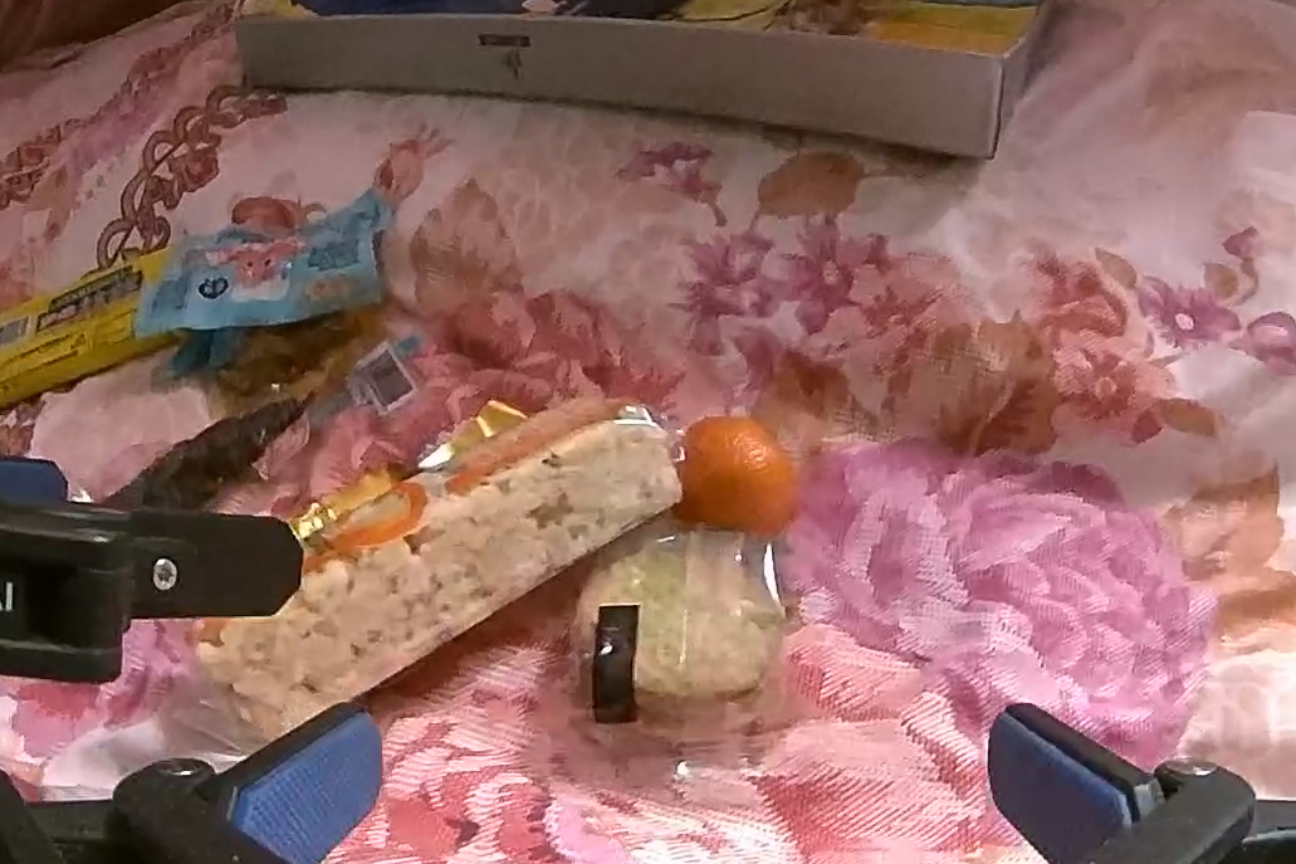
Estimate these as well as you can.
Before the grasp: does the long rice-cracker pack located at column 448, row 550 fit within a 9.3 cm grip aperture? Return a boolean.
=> True
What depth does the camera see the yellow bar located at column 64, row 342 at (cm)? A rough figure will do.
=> 30 cm
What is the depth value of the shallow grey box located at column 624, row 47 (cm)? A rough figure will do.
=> 30 cm
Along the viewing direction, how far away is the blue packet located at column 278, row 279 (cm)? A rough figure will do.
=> 29 cm
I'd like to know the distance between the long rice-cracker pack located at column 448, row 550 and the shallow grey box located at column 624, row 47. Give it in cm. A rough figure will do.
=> 20 cm
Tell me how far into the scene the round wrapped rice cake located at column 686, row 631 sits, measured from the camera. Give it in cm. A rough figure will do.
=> 21 cm
